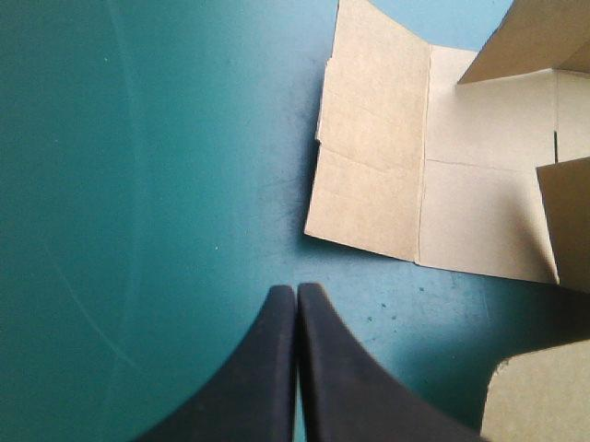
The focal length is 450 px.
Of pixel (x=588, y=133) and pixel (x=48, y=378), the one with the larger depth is pixel (x=588, y=133).
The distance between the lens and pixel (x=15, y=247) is 30.6 cm.
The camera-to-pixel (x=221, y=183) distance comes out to 32.4 cm.
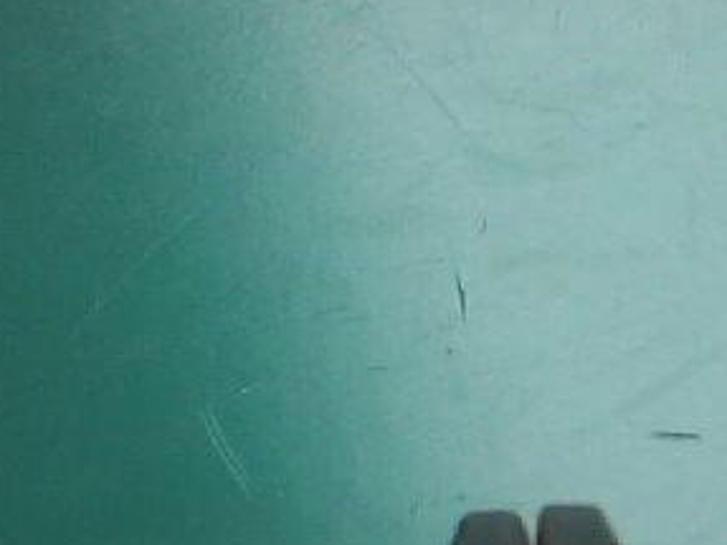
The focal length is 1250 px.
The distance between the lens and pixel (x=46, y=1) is 27.1 cm.
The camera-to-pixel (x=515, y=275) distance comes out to 23.4 cm.
